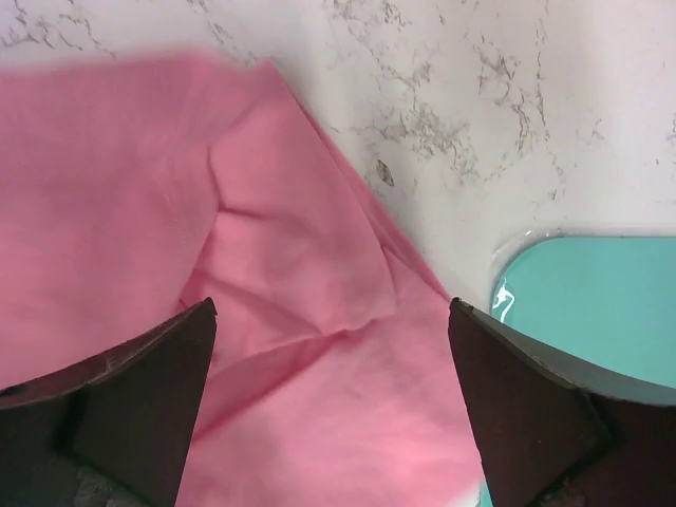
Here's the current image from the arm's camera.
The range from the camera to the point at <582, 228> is 8.0 inches.
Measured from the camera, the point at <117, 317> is 8.1 inches away.
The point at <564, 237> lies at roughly 8.0 inches from the camera.
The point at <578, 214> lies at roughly 7.9 inches from the camera.
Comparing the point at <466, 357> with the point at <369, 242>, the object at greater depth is the point at <369, 242>.
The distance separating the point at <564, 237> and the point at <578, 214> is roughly 0.5 inches.
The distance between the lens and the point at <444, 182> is 7.8 inches.
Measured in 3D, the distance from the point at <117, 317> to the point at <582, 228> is 9.3 inches.
